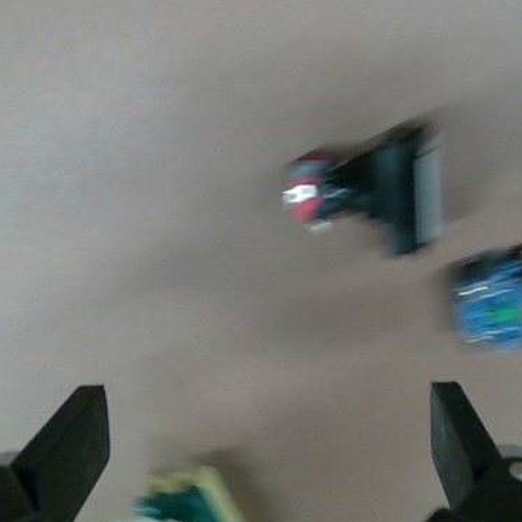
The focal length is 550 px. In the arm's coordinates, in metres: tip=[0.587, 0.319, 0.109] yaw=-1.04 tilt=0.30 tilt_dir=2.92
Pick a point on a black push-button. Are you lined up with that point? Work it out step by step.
Black push-button: pixel (365, 186)
Spot straight below the gripper: (327, 243)
Error right in the picture ≈ 0.020 m
Error up in the picture ≈ 0.037 m
Picture right, in the arm's axes = (cos(yaw), sin(yaw)) = (cos(-1.04), sin(-1.04)) = (0.506, -0.862)
Picture up, in the arm's axes = (-sin(yaw), cos(yaw)) = (0.862, 0.506)
Move = error right × picture right + error up × picture up = 0.020 × (0.506, -0.862) + 0.037 × (0.862, 0.506) = (0.042, 0.001) m
Goal = tip + move = (0.587, 0.319) + (0.042, 0.001) = (0.629, 0.320) m
Length of the move = √(0.042² + 0.001²) = 0.042 m
Lined up (within 0.02 m)? 0.042 ≥ 0.02, so no
